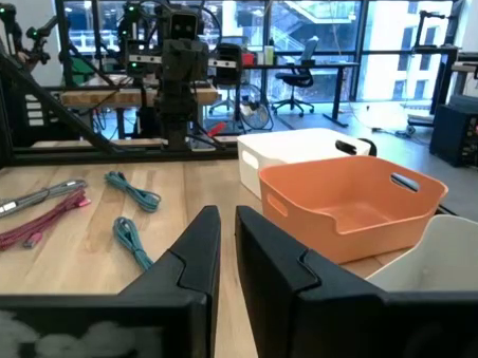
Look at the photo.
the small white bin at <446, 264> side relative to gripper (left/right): right
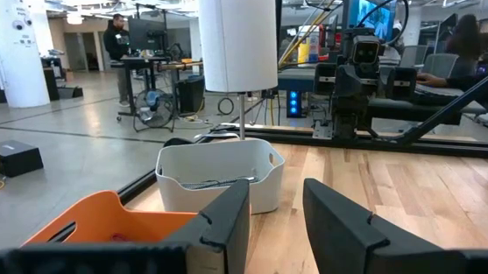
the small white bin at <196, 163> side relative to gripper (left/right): left
